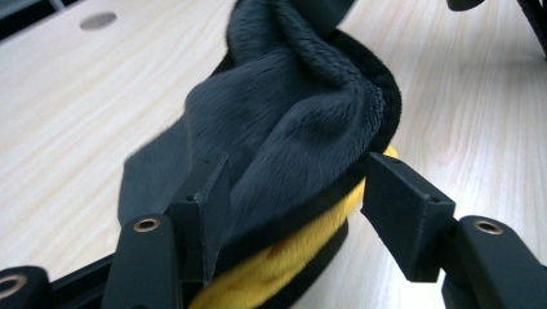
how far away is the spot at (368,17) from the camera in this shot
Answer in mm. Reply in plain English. Maybe 333 millimetres.
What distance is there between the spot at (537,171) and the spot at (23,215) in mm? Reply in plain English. Estimated: 361 millimetres.
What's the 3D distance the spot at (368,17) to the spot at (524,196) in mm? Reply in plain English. My estimate is 250 millimetres.
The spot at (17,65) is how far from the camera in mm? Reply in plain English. The depth is 334 millimetres.
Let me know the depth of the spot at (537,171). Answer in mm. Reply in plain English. Looks like 188 millimetres.
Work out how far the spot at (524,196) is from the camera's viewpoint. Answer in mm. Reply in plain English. The spot at (524,196) sits about 178 millimetres away.
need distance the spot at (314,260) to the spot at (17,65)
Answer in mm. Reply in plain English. Around 410 millimetres.
